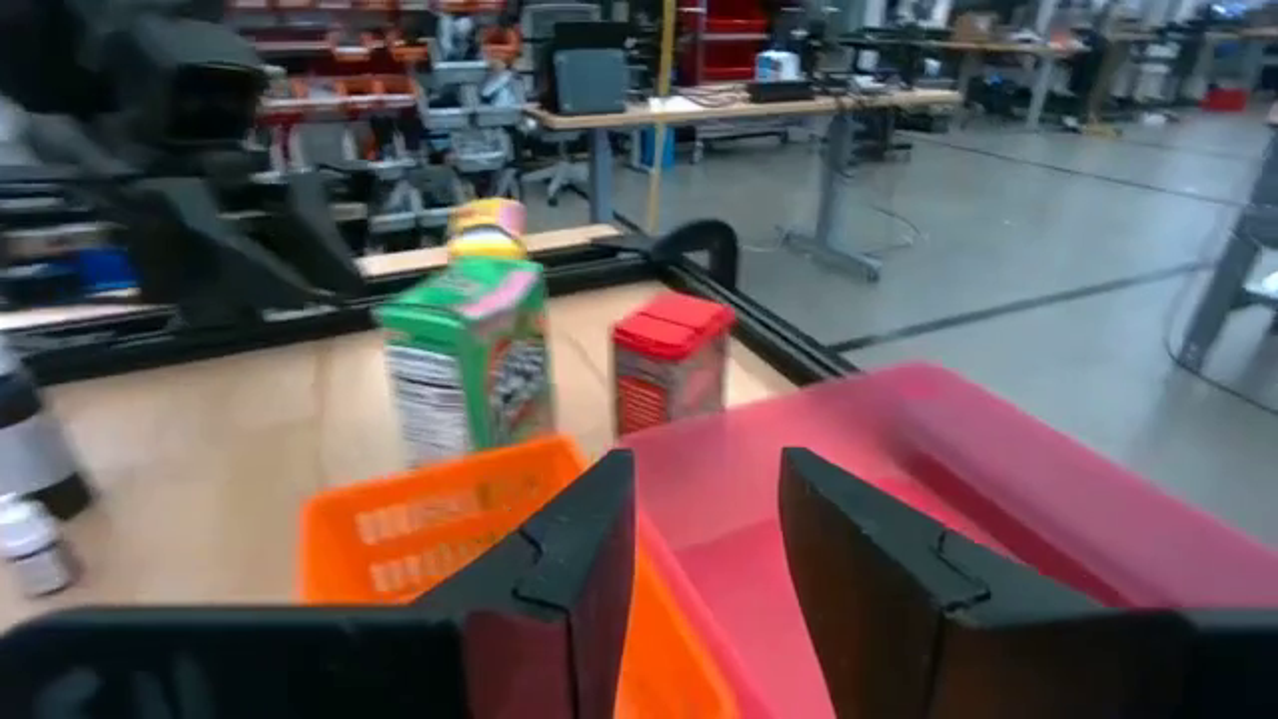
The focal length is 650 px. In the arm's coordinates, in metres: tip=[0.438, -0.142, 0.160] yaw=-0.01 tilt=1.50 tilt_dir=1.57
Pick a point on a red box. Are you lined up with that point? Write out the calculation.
Red box: at (671, 338)
Going straight down, the gripper lands: below the picture
Error right in the picture ~ 0.002 m
Error up in the picture ~ 0.206 m
Picture right, in the arm's axes = (cos(yaw), sin(yaw)) = (cos(-0.01), sin(-0.01)) = (1.000, -0.010)
Picture up, in the arm's axes = (-sin(yaw), cos(yaw)) = (0.010, 1.000)
Move = error right * picture right + error up * picture up = 0.002 * (1.000, -0.010) + 0.206 * (0.010, 1.000) = (0.004, 0.206) m
Goal = tip + move = (0.438, -0.142) + (0.004, 0.206) = (0.442, 0.064) m
Distance to move = sqrt(0.004**2 + 0.206**2) = 0.206 m
Lined up (within 0.02 m)? 0.206 >= 0.02, so no
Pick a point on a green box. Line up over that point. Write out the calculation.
Green box: at (468, 360)
Going straight down, the gripper lands: below the picture
Error right in the picture ~ -0.083 m
Error up in the picture ~ 0.149 m
Picture right, in the arm's axes = (cos(yaw), sin(yaw)) = (cos(-0.01), sin(-0.01)) = (1.000, -0.010)
Picture up, in the arm's axes = (-sin(yaw), cos(yaw)) = (0.010, 1.000)
Move = error right * picture right + error up * picture up = -0.083 * (1.000, -0.010) + 0.149 * (0.010, 1.000) = (-0.082, 0.150) m
Goal = tip + move = (0.438, -0.142) + (-0.082, 0.150) = (0.356, 0.008) m
Distance to move = sqrt((-0.082)**2 + 0.150**2) = 0.171 m
Lined up before the move (within 0.02 m)? 0.171 >= 0.02, so no
